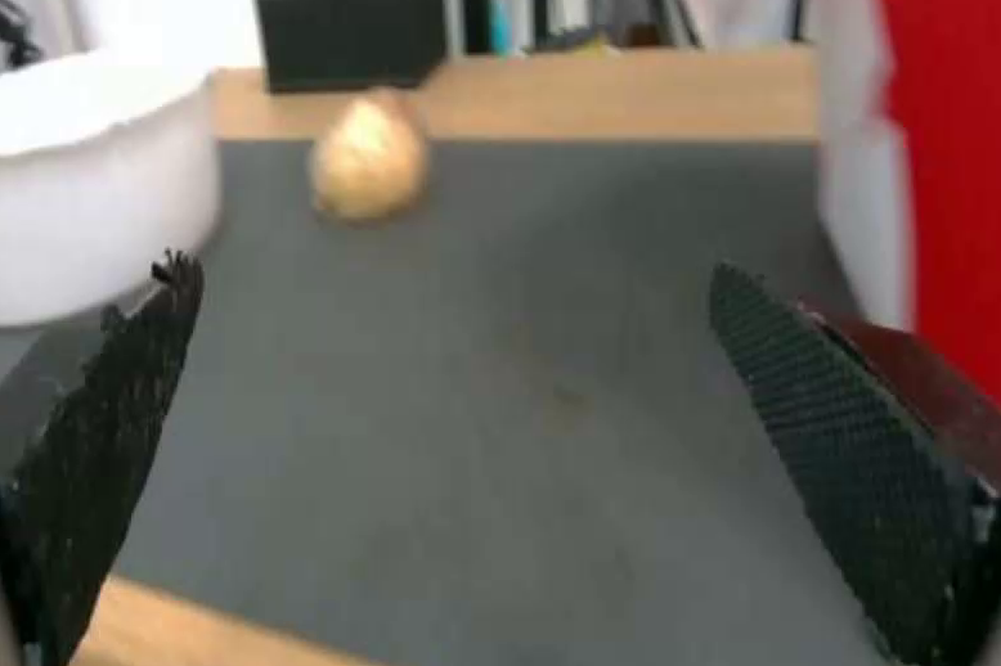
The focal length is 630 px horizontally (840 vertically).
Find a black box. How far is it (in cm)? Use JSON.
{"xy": [359, 26], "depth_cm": 69.8}
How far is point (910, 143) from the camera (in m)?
0.179
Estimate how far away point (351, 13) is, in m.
0.696
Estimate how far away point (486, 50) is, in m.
0.934
